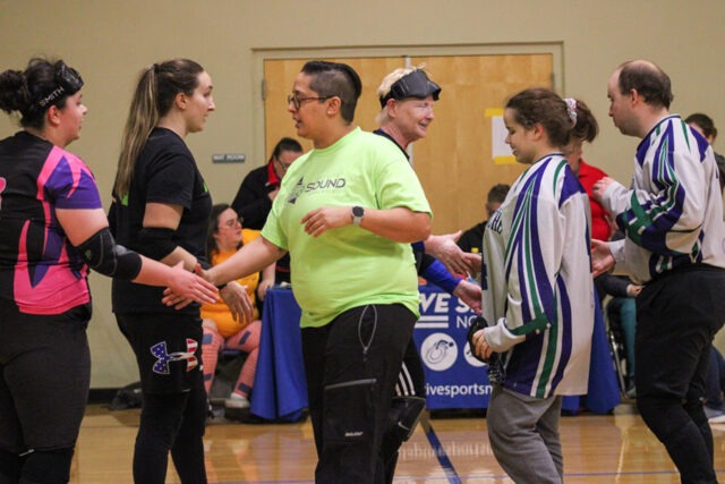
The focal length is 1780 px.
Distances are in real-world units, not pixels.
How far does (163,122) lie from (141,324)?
73 centimetres

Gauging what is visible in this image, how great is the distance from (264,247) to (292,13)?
8259 mm

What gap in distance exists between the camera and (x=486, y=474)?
8890 mm

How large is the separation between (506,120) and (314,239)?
0.86m

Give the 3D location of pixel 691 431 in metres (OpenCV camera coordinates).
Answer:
(1.19, 0.68, 6.43)

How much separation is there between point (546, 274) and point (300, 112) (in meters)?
0.94

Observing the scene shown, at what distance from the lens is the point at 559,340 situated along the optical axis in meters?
5.57

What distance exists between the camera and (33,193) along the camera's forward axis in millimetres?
5256

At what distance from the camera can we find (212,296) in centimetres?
586

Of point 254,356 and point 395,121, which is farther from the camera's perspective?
point 254,356

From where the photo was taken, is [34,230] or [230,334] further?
[230,334]

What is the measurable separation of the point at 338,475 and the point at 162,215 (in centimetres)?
118

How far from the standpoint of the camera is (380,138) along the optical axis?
5688 millimetres

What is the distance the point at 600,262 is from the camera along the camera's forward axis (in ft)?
22.5

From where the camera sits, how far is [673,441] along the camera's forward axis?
21.2 feet

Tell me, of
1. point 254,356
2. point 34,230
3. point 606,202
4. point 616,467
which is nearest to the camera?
point 34,230

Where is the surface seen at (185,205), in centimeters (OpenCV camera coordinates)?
(-59, -12, 597)

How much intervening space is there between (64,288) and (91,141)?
8.97 metres

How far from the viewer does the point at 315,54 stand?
46.4ft

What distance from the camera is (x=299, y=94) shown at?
565 centimetres

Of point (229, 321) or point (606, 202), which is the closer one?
point (606, 202)

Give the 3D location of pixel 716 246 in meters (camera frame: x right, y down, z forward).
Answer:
(1.31, 0.02, 6.58)

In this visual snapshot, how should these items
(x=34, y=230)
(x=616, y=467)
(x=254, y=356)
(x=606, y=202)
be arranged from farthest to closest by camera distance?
(x=254, y=356) > (x=616, y=467) > (x=606, y=202) > (x=34, y=230)
